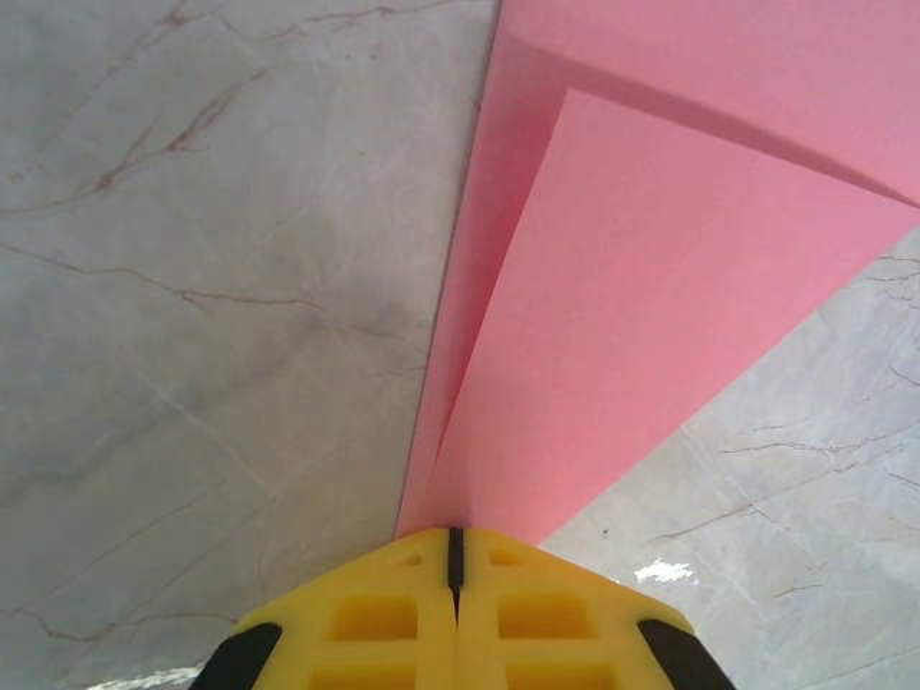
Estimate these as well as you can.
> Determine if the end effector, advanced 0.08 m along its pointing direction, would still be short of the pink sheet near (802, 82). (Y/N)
N
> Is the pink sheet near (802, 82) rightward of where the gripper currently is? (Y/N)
Y
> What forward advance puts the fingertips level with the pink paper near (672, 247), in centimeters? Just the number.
2
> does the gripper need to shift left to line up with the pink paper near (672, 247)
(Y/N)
N
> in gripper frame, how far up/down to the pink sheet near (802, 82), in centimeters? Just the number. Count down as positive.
-7
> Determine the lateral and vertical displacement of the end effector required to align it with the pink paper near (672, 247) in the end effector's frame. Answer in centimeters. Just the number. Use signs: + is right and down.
(3, -5)
